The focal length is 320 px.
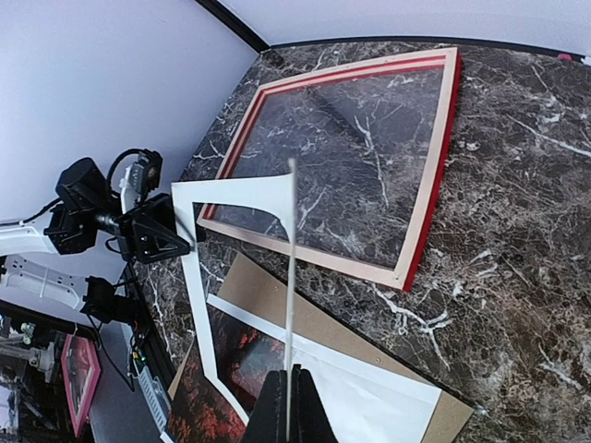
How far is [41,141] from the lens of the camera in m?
0.59

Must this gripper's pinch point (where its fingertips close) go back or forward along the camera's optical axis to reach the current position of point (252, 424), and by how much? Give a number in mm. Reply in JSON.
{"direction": "back", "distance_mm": 30}

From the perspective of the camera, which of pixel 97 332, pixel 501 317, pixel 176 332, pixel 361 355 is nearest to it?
pixel 501 317

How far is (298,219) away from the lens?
45.6 cm

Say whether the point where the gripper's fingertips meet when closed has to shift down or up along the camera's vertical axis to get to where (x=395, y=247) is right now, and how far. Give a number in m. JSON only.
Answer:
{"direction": "up", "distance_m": 0.023}

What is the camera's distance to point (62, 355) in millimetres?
1032

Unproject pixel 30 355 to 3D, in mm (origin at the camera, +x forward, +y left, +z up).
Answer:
(1033, 1177, -615)

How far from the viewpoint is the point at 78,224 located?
411 millimetres

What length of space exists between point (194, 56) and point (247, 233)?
1.816 feet

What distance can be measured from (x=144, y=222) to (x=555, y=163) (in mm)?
478

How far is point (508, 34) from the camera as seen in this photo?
319 mm

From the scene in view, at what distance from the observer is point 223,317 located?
1.562 ft

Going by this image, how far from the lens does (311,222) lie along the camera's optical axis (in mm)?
436

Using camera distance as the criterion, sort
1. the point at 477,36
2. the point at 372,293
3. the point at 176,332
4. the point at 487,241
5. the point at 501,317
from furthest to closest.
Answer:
the point at 176,332 → the point at 477,36 → the point at 372,293 → the point at 487,241 → the point at 501,317

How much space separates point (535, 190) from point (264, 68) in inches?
26.32

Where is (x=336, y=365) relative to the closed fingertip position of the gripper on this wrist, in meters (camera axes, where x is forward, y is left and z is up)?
(0.231, -0.055, -0.108)

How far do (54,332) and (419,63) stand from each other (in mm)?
1648

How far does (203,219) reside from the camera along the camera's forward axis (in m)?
0.60

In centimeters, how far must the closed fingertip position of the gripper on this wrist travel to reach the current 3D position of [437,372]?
23.7

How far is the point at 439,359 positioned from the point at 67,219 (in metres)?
0.53

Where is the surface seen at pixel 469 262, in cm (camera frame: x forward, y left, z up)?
(27.7, -18.1, -4.0)

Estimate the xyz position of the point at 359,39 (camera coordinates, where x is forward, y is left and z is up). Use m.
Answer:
(0.537, -0.142, 0.357)

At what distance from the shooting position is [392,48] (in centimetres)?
45.7

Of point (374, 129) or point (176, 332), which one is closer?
point (374, 129)

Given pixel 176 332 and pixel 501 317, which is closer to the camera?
pixel 501 317

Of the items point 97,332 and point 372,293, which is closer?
point 372,293

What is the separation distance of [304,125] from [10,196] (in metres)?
0.72
